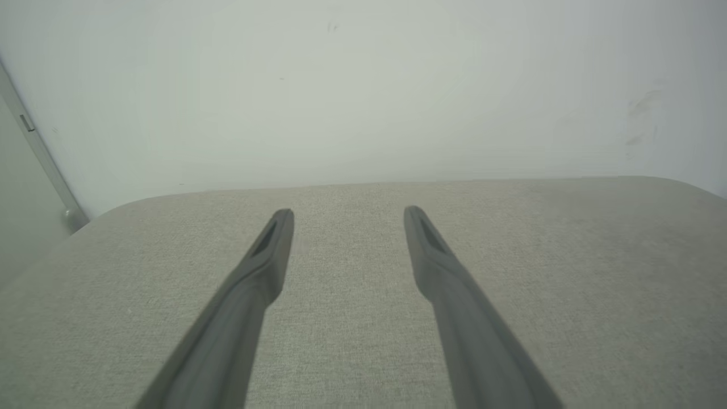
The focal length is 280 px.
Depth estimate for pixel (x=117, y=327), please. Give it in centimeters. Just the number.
23.8
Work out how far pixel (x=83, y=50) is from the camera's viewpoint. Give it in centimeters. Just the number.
51.8
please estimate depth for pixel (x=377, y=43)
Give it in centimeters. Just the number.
54.6
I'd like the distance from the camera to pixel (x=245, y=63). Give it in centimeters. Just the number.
54.9
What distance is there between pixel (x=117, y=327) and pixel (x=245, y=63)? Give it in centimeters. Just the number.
49.1
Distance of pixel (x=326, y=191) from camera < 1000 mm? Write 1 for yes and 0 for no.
1
